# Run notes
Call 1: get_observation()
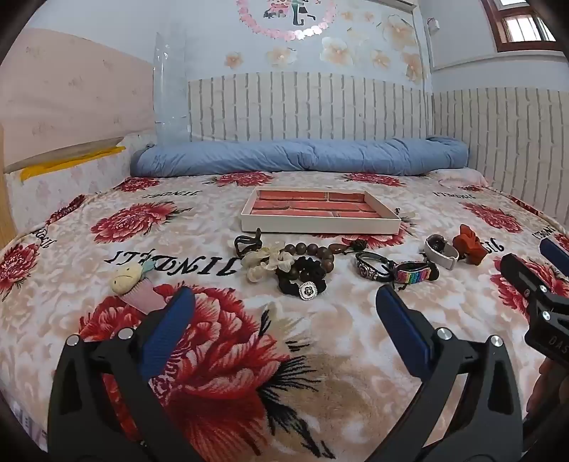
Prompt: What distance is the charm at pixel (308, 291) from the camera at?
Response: roughly 261 millimeters

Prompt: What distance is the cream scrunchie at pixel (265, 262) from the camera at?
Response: roughly 291 millimeters

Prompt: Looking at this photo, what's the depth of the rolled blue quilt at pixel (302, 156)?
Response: roughly 1016 millimeters

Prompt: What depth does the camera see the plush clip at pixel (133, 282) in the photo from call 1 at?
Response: roughly 221 millimeters

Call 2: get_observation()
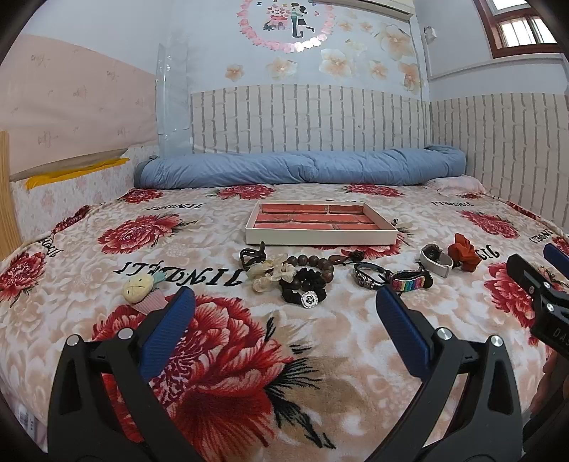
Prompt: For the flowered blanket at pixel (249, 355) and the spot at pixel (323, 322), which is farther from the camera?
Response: the spot at pixel (323, 322)

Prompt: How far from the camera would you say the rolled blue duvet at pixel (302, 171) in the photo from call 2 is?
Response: roughly 1054 millimeters

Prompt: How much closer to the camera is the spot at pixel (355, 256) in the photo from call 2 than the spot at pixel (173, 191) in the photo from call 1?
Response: 366 millimeters

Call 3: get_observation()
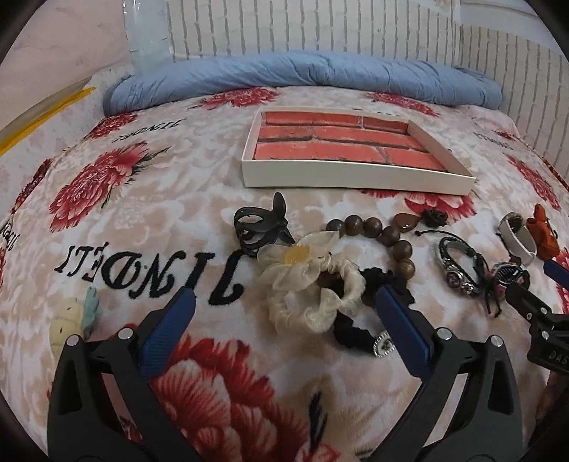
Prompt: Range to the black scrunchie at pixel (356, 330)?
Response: roughly 127 millimeters

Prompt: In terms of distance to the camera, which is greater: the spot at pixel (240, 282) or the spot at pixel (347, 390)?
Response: the spot at pixel (240, 282)

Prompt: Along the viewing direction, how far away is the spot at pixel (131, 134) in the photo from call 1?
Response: roughly 953 millimeters

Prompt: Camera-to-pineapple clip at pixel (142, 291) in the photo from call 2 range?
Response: roughly 238 millimeters

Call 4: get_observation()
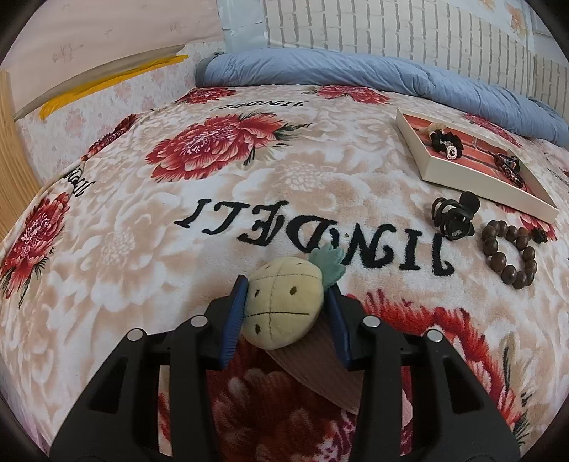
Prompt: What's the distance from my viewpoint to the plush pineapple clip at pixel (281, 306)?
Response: roughly 91 millimeters

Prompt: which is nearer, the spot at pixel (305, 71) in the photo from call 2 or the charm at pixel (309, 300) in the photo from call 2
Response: the charm at pixel (309, 300) in the photo from call 2

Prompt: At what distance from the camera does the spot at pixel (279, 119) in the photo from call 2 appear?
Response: roughly 1351 millimeters

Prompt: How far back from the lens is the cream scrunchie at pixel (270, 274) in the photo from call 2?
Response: roughly 313 millimeters

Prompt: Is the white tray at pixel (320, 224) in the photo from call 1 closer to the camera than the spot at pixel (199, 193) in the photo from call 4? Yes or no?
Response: no

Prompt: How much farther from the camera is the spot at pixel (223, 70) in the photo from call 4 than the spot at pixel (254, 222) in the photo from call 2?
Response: 204 millimeters

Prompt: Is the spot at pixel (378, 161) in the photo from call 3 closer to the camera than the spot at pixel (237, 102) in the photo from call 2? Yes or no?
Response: yes

